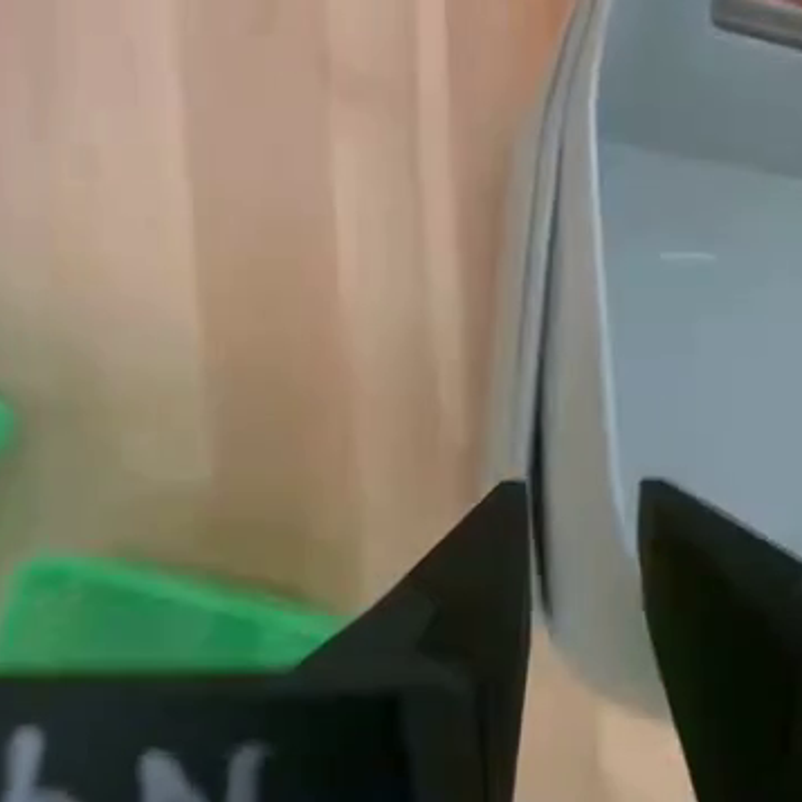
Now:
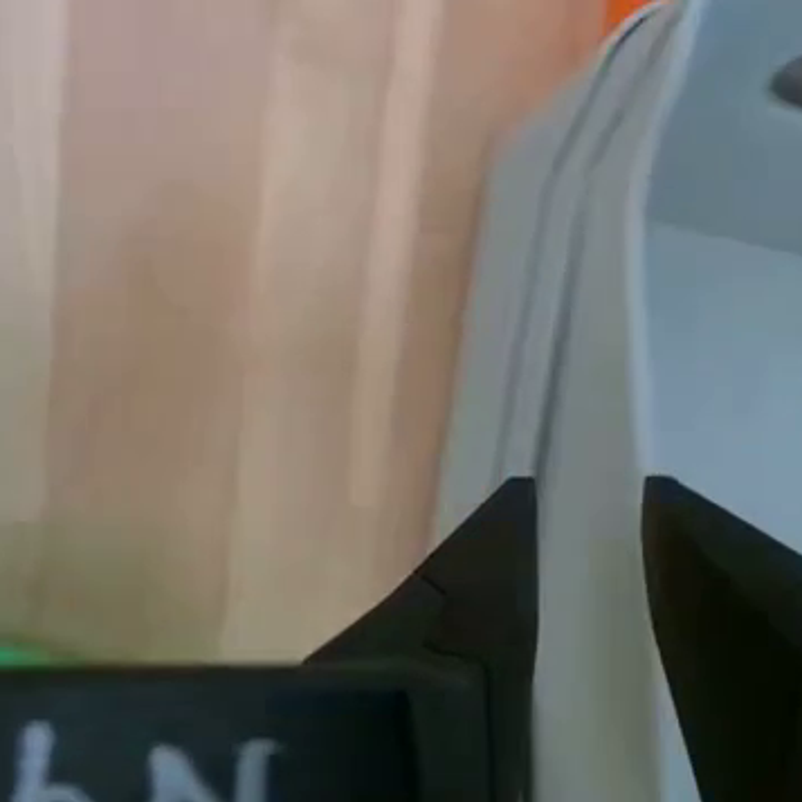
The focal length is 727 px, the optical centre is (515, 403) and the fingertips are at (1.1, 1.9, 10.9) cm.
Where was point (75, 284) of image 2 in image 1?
[212, 310]
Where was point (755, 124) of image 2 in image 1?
[697, 48]
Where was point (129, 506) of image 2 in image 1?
[272, 470]
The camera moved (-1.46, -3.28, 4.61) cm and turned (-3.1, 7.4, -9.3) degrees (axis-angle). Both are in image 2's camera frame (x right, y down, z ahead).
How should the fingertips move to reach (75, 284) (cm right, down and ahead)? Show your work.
Same point in image 1: (212, 310)
Lens distortion: small
Without the rotation = (212, 310) rotated by (3.1, -7.4, 9.3) degrees = (116, 203)
Disparity in y = 203 - 284 = -81 px
Pixels from centre = 203 - 403 = -200 px
Depth = (focal length * move down - pixels from centre * move ahead) / disparity = (727 * (-3.28) - (-200) * 4.61) / (-81) = (-2384.56 - (-922)) / (-81) = -1462.56 / (-81) = 18.1 cm
Right of the camera = (x - centre x) * depth / focal length = (75 - 515) * 18.1 / 727 = -11.0 cm
Down from the camera = (y - centre y) * depth / focal length = (284 - 403) * 18.1 / 727 = -3.0 cm
Offset = (right, down, depth) - fingertips = (-11.0, -3.0, 18.1) - (1.1, 1.9, 10.9) = (-12.1, -4.9, 7.2) cm
Would closing now pinch that exact spot? no
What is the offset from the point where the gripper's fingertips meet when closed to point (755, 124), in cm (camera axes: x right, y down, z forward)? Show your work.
Same point in image 1: (697, 48)
Lens distortion: small
Without the rotation = (697, 48) rotated by (3.1, -7.4, 9.3) degrees = (661, 36)
Disparity in x = 661 - 755 = -94 px
Pixels from centre = 661 - 515 = 146 px
Depth = (focal length * move right - pixels from centre * move ahead) / disparity = (727 * (-1.46) - 146 * 4.61) / (-94) = (-1061.42 - 673.06) / (-94) = -1734.48 / (-94) = 18.5 cm
Right of the camera = (x - centre x) * depth / focal length = (755 - 515) * 18.5 / 727 = 6.1 cm
Down from the camera = (y - centre y) * depth / focal length = (124 - 403) * 18.5 / 727 = -7.1 cm
Offset = (right, down, depth) - fingertips = (6.1, -7.1, 18.5) - (1.1, 1.9, 10.9) = (5.0, -9.0, 7.6) cm
Would closing now pinch that exact spot? no
